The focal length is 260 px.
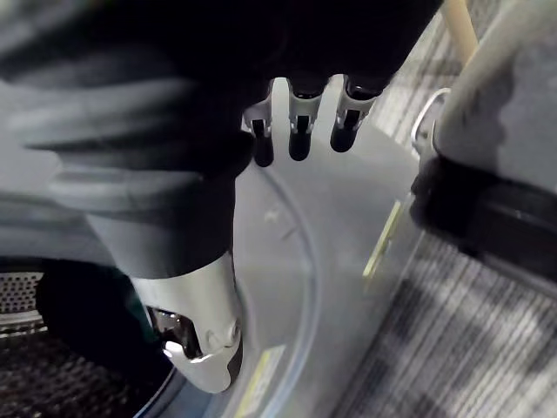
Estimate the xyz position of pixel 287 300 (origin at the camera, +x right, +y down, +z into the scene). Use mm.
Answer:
(18, 87, 277)

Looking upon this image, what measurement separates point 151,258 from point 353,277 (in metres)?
0.33

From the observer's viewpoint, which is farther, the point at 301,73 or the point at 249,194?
the point at 249,194

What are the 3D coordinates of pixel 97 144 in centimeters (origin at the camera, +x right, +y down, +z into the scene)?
(-3.3, -1.4, 5.0)

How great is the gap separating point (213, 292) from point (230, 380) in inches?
1.60

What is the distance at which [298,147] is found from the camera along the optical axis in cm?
16.8

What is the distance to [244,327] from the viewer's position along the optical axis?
25.1cm

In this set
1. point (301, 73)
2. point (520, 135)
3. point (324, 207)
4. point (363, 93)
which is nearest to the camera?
point (301, 73)

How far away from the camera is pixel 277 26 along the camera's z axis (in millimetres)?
47

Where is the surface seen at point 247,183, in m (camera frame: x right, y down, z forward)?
(-0.018, -0.028, 0.209)

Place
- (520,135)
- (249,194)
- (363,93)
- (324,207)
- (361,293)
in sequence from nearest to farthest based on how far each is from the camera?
(363,93), (520,135), (249,194), (324,207), (361,293)

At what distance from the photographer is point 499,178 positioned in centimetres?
16.9

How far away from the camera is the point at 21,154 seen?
0.12 m

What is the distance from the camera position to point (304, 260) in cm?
27.6

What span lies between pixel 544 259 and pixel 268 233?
0.19 m

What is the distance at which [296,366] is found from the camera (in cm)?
32.1

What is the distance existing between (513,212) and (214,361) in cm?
19.5

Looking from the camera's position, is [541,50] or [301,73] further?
[541,50]

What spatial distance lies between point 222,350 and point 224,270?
0.03 m

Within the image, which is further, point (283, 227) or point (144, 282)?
point (283, 227)

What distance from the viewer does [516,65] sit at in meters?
0.14

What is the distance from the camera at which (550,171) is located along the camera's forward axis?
0.14 metres

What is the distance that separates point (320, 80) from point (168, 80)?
0.04m
